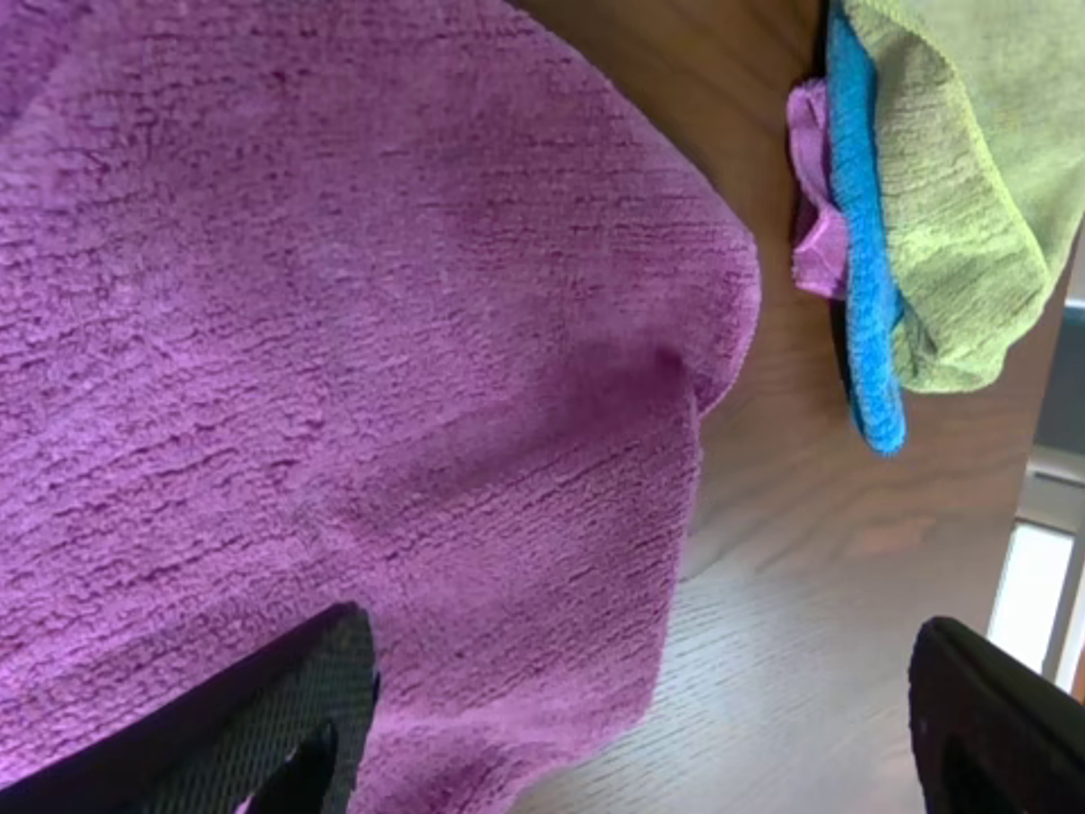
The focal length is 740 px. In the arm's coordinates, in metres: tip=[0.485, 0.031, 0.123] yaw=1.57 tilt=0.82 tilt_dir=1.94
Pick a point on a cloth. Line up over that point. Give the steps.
Cloth: pixel (991, 64)
Going straight down, the gripper lands at: (281, 480)
Error right in the picture ≈ 0.235 m
Error up in the picture ≈ 0.132 m
Picture right, in the arm's axes = (cos(yaw), sin(yaw)) = (cos(1.57), sin(1.57)) = (0.001, 1.000)
Picture up, in the arm's axes = (-sin(yaw), cos(yaw)) = (-1.000, 0.001)
Move = error right * picture right + error up * picture up = 0.235 * (0.001, 1.000) + 0.132 * (-1.000, 0.001) = (-0.132, 0.235) m
Goal = tip + move = (0.485, 0.031) + (-0.132, 0.235) = (0.353, 0.266) m
Length of the move = sqrt((-0.132)^2 + 0.235^2) = 0.270 m
Lined up before moving (within 0.02 m)? 0.270 >= 0.02, so no
